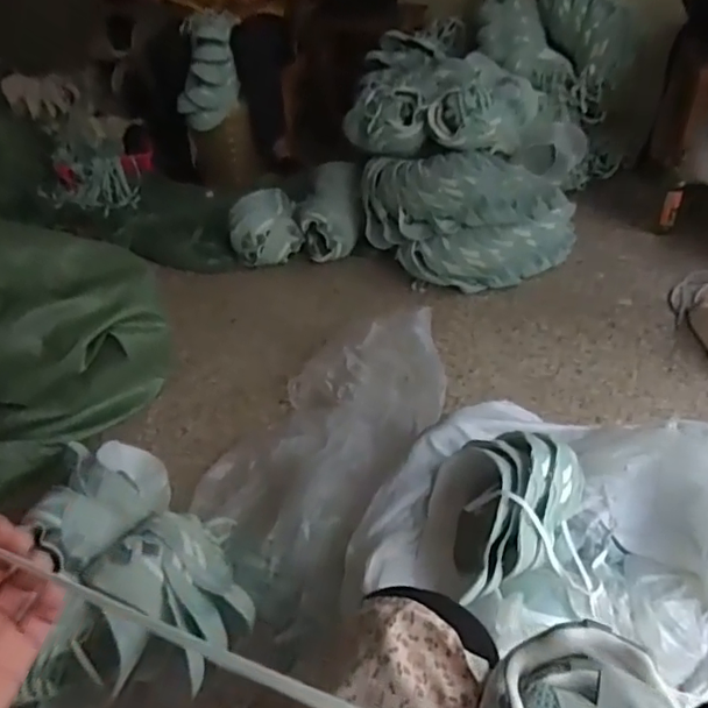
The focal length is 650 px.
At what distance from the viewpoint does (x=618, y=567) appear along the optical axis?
818 mm

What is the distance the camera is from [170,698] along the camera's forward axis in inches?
31.54

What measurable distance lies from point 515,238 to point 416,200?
252 mm

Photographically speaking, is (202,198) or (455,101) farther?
(202,198)

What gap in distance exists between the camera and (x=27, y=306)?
3.819 feet

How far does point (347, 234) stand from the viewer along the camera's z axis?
1663 millimetres

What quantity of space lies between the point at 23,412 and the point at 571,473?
90.4cm

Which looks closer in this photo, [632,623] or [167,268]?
[632,623]

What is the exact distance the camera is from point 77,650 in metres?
0.796

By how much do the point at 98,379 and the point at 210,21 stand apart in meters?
1.230

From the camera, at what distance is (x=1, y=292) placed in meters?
1.127

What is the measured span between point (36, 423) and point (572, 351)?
1.055 m

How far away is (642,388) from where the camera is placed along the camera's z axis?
1.282m

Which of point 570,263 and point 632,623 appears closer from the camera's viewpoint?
point 632,623

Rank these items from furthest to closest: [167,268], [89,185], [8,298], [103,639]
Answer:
1. [89,185]
2. [167,268]
3. [8,298]
4. [103,639]

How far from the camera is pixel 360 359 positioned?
120.9 cm

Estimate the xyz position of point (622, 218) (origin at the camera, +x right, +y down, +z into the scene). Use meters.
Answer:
(0.772, -0.390, 1.862)

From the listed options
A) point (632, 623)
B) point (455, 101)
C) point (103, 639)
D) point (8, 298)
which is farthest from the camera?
point (455, 101)

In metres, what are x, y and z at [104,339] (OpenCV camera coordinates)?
(-0.444, -0.026, 1.150)

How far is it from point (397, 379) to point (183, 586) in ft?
1.761

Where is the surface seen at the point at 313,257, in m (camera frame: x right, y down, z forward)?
(-0.104, -0.250, 1.683)

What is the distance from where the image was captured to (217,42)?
1.892 meters

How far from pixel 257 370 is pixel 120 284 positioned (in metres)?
0.315
